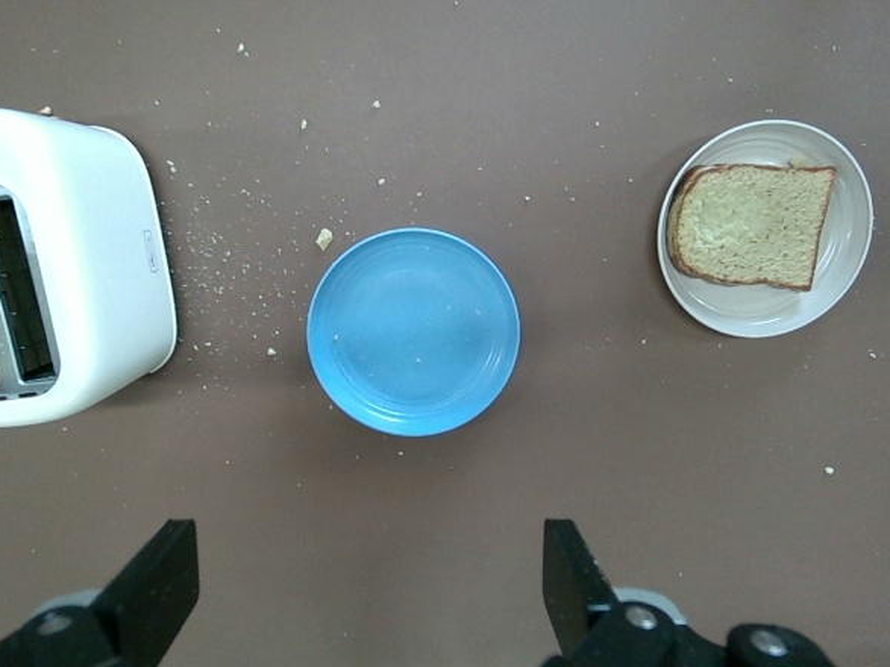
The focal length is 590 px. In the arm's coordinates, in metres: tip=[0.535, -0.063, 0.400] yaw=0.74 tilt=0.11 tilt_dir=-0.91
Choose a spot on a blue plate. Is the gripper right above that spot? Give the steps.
Blue plate: pixel (413, 319)
Going straight down, the gripper lands at: (402, 291)
Offset right in the picture ≈ 0.010 m
Offset up in the picture ≈ -0.026 m
Picture right, in the arm's axes = (cos(yaw), sin(yaw)) = (cos(0.74), sin(0.74)) = (0.738, 0.674)
Picture up, in the arm's axes = (-sin(yaw), cos(yaw)) = (-0.674, 0.738)
Move = offset right · picture right + offset up · picture up = 0.010 · (0.738, 0.674) + (-0.026) · (-0.674, 0.738) = (0.025, -0.012) m
New position = tip + move = (0.535, -0.063) + (0.025, -0.012) = (0.560, -0.075) m
Length of the move = √(0.025² + (-0.012)²) = 0.028 m
Lined up (within 0.02 m)? 0.028 ≥ 0.02, so no
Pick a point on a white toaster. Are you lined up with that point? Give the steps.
White toaster: pixel (49, 200)
Going straight down, the gripper lands at: (402, 291)
Offset right in the picture ≈ -0.233 m
Offset up in the picture ≈ 0.092 m
Picture right, in the arm's axes = (cos(yaw), sin(yaw)) = (cos(0.74), sin(0.74)) = (0.738, 0.674)
Picture up, in the arm's axes = (-sin(yaw), cos(yaw)) = (-0.674, 0.738)
Move = offset right · picture right + offset up · picture up = -0.233 · (0.738, 0.674) + 0.092 · (-0.674, 0.738) = (-0.234, -0.089) m
New position = tip + move = (0.535, -0.063) + (-0.234, -0.089) = (0.301, -0.152) m
Length of the move = √((-0.234)² + (-0.089)²) = 0.250 m
Lined up (within 0.02 m)? 0.250 ≥ 0.02, so no
